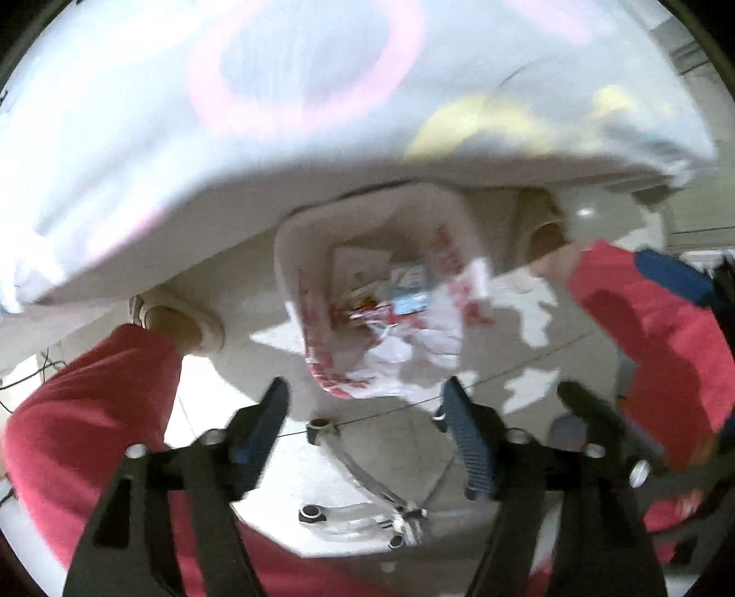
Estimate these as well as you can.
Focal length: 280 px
**From where this photo was taken, how far away is the spot at [510, 422], in metres? Format: JSON**
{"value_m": 0.568}

**Estimate depth: the spot at [248, 377]. (in metres) Format: JSON**
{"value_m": 0.517}

**Need the farther of the spot at [516, 380] and the spot at [188, 225] from the camera. Format: JSON**
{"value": "spot at [516, 380]"}

